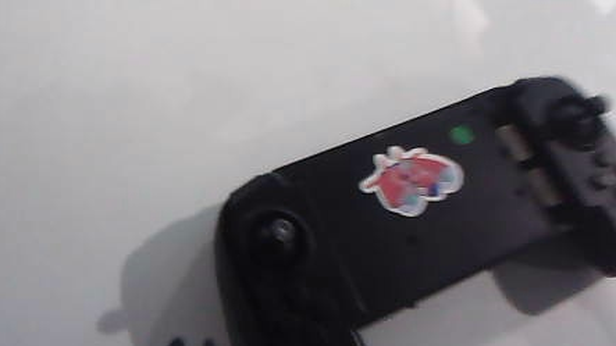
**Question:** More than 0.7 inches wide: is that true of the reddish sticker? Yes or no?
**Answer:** yes

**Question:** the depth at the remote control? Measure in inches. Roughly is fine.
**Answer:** 11

